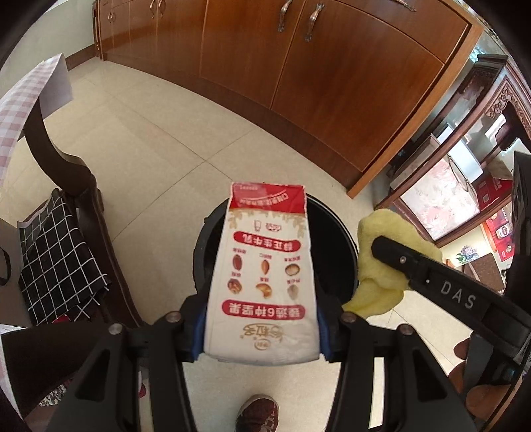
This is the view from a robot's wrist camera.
The carton: how wide? Reply in plain English.
Answer:
Best guess: 0.049 meters.
dist the wooden cabinet at x=332, y=76 to the carton at x=262, y=276? Reply in plain English.
Answer:
I get 0.573 meters.
Tell which is farther away: the wooden cabinet or the black bin. Reply in plain English.
Answer:
I think the wooden cabinet.
